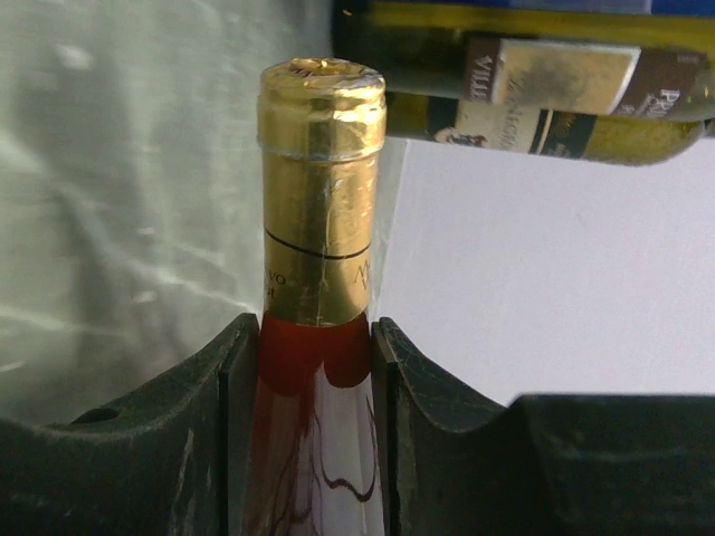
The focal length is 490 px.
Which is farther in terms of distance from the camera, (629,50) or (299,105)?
(629,50)

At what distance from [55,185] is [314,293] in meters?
0.063

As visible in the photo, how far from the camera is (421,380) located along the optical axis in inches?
3.59

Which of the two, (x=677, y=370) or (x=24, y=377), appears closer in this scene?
(x=24, y=377)

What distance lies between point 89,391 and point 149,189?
5.6 centimetres

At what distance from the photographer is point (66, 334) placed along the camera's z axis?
0.366 ft

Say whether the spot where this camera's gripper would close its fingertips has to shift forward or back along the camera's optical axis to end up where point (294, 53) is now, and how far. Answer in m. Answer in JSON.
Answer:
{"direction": "forward", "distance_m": 0.062}

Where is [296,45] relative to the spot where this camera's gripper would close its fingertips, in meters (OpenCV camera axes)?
(-0.015, -0.117, 0.064)

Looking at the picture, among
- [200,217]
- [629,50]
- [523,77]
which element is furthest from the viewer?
[523,77]

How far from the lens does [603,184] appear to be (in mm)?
549

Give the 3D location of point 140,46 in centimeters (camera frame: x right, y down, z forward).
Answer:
(-5.5, -5.6, 11.8)

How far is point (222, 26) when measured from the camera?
0.153 metres

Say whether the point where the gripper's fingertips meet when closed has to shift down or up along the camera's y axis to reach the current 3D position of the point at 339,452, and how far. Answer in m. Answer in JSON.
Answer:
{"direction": "down", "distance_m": 0.030}

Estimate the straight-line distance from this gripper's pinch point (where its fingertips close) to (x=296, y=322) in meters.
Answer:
0.025

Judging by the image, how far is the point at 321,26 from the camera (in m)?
0.237

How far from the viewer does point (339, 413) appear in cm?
12.7

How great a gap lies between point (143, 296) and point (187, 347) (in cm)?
3.6

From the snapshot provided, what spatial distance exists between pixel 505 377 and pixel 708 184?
30.1 cm

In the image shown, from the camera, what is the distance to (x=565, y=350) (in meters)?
0.561

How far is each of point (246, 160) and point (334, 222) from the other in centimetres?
8.9

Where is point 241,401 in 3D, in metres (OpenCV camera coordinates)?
(-0.026, 0.030, 0.109)

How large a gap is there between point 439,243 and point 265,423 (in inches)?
18.63

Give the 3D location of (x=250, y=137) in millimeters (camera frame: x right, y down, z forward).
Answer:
(-42, -50, 185)

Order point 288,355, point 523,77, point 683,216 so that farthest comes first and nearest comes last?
point 683,216 > point 523,77 > point 288,355

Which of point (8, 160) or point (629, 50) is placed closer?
point (8, 160)

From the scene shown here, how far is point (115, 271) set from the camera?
0.125m

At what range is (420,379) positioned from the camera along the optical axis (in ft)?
0.299
